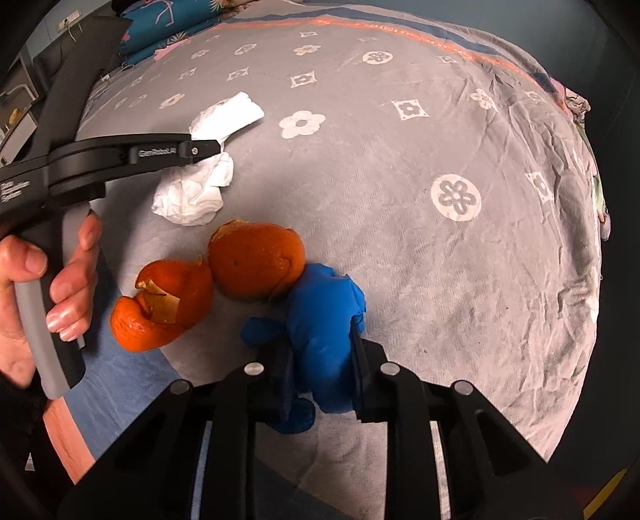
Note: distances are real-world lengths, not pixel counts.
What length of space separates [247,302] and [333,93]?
0.246m

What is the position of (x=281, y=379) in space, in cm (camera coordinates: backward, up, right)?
(-7.5, -4.0, -1.4)

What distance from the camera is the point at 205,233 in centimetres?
16.9

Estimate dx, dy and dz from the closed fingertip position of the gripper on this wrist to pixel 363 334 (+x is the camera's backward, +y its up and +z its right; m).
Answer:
(-0.004, -0.005, 0.022)

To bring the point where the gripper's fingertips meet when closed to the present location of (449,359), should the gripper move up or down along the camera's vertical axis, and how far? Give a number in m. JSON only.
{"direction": "down", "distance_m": 0.021}

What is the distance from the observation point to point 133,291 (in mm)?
149

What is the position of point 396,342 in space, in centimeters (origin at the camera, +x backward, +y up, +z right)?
(-12.9, -4.7, 4.2)

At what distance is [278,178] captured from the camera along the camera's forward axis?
189 millimetres

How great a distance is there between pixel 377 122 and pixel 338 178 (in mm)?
88

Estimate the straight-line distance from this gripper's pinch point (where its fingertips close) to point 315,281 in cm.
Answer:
2.8

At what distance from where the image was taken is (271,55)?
316 mm

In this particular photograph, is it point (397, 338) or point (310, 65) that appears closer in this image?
point (397, 338)

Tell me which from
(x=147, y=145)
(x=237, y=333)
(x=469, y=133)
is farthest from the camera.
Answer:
(x=469, y=133)

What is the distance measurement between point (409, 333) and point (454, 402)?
7.1cm

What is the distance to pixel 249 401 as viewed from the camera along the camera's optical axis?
2.53 inches

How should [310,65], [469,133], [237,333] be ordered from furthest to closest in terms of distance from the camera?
[310,65] > [469,133] > [237,333]

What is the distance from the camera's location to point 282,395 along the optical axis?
70mm

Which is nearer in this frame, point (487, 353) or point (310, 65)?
point (487, 353)

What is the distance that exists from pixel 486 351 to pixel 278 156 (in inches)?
8.63

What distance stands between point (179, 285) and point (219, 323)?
3.5 cm

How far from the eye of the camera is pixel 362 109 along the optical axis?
0.223 metres

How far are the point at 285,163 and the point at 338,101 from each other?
0.111 metres

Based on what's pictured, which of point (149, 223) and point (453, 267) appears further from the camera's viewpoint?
point (149, 223)

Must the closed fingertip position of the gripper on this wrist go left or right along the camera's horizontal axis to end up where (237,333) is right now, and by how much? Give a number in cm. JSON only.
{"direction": "left", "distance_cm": 5.2}

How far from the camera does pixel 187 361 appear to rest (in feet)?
0.417

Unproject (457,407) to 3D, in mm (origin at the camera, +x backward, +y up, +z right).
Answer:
(-57, -46, 42)

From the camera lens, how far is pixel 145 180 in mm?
208
